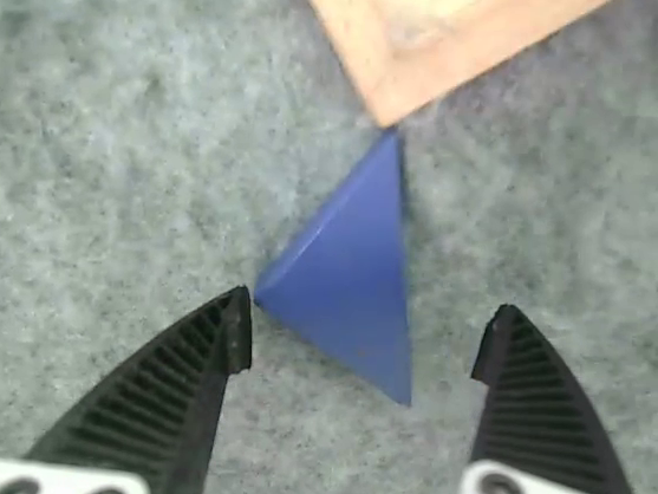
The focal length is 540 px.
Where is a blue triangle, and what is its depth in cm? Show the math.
Location: (336, 287)
Opposite edges: (262, 272), (403, 266)
Size in the image = √((403 − 262)² + (272 − 266)²) = 141 px
Real size ≈ 3.1 cm
Depth = focal length × real size / size in the image = 540 × 3.1 / 141 = 11.9 cm
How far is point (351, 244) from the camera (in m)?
0.113
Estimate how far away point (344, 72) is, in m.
0.113
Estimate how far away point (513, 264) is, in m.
0.128
